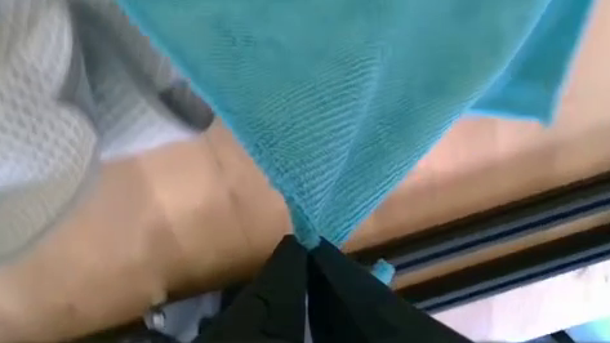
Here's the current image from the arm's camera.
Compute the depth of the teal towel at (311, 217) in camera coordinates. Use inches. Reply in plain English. The teal towel at (311, 217) is at a depth of 4.1 in.
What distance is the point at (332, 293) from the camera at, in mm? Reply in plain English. Looking through the camera, the point at (332, 293) is about 79 mm away.
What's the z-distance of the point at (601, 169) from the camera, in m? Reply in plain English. The point at (601, 169) is at a depth of 0.333 m.
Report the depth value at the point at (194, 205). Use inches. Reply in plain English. In this image, the depth of the point at (194, 205) is roughly 10.9 in.
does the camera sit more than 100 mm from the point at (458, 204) Yes.
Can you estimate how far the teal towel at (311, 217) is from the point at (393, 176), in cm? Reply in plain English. The 3D distance between the point at (393, 176) and the teal towel at (311, 217) comes to 4.6 cm.
